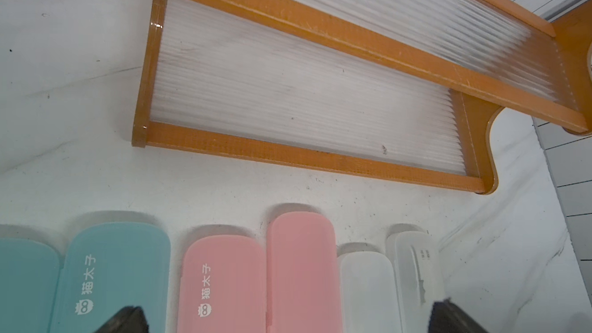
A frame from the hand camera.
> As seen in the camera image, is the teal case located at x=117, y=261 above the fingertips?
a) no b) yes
b
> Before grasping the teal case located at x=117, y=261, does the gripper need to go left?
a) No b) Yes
b
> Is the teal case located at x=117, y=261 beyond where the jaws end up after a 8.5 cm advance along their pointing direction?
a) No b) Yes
b
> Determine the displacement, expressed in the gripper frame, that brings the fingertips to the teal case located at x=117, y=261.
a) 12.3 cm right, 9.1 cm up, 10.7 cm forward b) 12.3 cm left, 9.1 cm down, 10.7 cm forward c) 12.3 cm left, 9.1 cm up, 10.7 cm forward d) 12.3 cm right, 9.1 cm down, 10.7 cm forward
b
